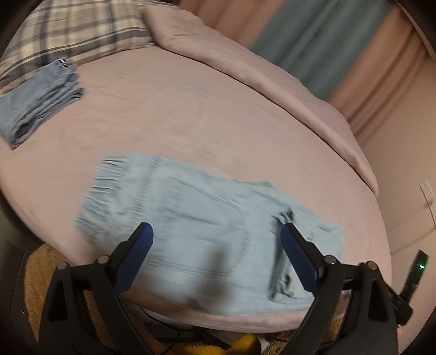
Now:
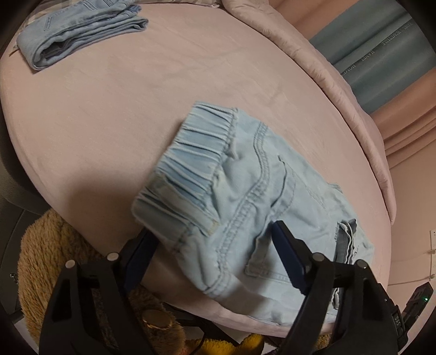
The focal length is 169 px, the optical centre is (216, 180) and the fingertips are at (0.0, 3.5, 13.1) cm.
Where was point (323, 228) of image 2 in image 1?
[232, 224]
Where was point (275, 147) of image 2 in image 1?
[170, 170]
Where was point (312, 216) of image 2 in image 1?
[214, 216]
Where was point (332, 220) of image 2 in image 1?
[261, 215]
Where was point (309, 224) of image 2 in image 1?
[211, 223]
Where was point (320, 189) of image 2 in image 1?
[229, 192]
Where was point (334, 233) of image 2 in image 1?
[268, 226]
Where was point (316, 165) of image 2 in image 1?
[237, 170]
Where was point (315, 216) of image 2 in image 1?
[219, 215]
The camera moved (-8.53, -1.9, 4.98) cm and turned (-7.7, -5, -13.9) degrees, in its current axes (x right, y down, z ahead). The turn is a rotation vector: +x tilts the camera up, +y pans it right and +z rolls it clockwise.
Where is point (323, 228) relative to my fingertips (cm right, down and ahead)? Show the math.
Same point in image 1: (232, 224)
Lens distortion: too large to triangulate
Depth ≈ 15.1 cm
Right of the camera ≈ 11.6 cm
Down from the camera ≈ 5.2 cm
Offset = (right, down, depth) − fingertips = (11.6, 5.2, 15.1) − (0.0, 3.5, 13.1) = (11.6, 1.7, 2.0) cm
Would closing now pinch that exact spot? no
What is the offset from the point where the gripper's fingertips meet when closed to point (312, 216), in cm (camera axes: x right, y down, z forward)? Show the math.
Same point in image 1: (214, 216)
Lens distortion: too large to triangulate
Depth ≈ 13.8 cm
Right of the camera ≈ 9.0 cm
Down from the camera ≈ 3.4 cm
Offset = (right, down, depth) − fingertips = (9.0, 3.4, 13.8) − (0.0, 3.5, 13.1) = (9.0, -0.1, 0.7) cm
Would closing now pinch that exact spot? no
